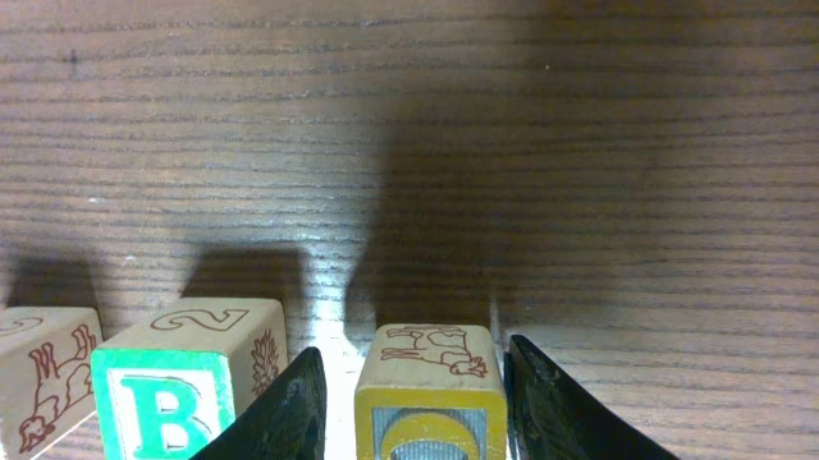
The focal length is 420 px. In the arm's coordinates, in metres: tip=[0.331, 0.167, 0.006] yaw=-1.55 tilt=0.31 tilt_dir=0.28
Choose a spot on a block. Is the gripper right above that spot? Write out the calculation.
Block: pixel (430, 400)
Where the gripper would land: (404, 380)
Offset right in the image ~ 0.006 m
Offset up in the image ~ 0.005 m (measured parallel to the ground, though from here the point appears below the landing spot)
Image right, in the arm's axes = (cos(yaw), sin(yaw)) = (cos(-1.55), sin(-1.55)) = (0.021, -1.000)
Image up, in the arm's axes = (-sin(yaw), cos(yaw)) = (1.000, 0.021)
Move = offset right * image right + offset up * image up = 0.006 * (0.021, -1.000) + 0.005 * (1.000, 0.021) = (0.005, -0.006) m
New position = tip + move = (0.331, 0.167) + (0.005, -0.006) = (0.336, 0.161) m
Length of the move = sqrt(0.005**2 + (-0.006)**2) = 0.008 m
Lined up (within 0.02 m)? 0.008 < 0.02, so yes
